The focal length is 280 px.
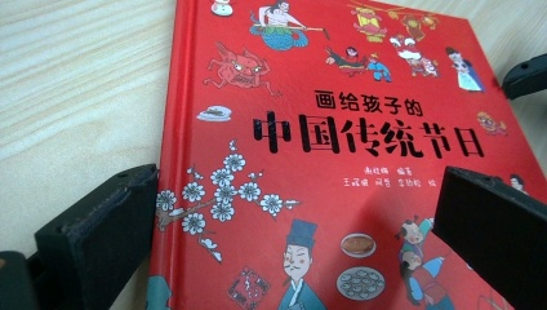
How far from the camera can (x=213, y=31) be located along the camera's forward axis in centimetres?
11.6

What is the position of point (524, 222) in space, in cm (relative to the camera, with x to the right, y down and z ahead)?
(5.4, 1.4, 5.9)

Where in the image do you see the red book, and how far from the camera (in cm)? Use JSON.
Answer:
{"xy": [336, 149], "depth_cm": 10.3}

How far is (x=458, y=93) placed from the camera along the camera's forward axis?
140mm

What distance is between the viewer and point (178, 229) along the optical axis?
0.264ft

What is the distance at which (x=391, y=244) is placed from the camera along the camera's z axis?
92mm

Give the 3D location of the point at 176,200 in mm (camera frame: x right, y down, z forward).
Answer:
(-29, 14, 84)

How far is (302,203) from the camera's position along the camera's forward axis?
0.299ft

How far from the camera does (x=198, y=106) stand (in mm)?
98

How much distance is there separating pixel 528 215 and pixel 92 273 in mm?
90

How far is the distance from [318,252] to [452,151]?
0.251 feet

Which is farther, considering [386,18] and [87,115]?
[386,18]

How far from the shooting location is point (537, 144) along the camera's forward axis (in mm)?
161

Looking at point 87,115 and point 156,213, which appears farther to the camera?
point 87,115

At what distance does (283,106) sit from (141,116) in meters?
0.06

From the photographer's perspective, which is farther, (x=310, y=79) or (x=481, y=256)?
(x=310, y=79)

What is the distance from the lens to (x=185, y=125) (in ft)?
0.31

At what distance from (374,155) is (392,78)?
48 millimetres
